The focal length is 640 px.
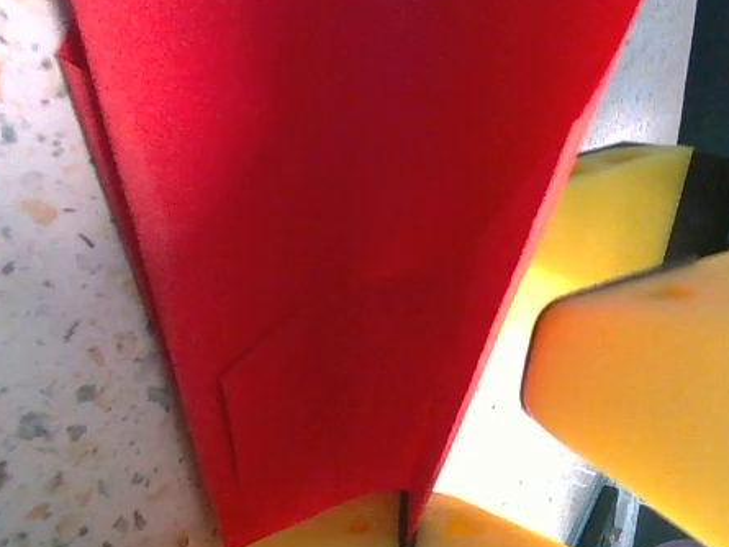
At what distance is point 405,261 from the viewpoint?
88 mm

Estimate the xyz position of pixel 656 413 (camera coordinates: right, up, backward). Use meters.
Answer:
(0.032, -0.015, -0.067)

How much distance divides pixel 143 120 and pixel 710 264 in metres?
0.066

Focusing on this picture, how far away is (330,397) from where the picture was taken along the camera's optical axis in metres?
0.092

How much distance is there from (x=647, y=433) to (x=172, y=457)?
2.18 inches

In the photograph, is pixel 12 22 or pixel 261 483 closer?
pixel 12 22

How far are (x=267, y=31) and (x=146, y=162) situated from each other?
0.020 meters

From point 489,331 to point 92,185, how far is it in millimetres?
47

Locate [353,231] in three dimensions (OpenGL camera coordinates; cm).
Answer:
(-0.1, 0.6, -8.7)

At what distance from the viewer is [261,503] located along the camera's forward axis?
0.088 metres

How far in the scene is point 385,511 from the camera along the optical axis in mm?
81

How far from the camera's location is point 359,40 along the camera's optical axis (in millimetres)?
78

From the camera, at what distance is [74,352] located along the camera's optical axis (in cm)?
6.4

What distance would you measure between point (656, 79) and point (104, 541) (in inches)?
14.31

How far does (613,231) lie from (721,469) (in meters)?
0.073

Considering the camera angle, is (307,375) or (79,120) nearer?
(79,120)

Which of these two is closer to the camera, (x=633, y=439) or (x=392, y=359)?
(x=633, y=439)

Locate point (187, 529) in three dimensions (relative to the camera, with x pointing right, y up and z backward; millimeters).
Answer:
(-23, -33, -82)

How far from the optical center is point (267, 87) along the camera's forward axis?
0.244 feet

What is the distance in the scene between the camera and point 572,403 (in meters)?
0.072

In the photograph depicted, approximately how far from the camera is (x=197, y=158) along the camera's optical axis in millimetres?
70
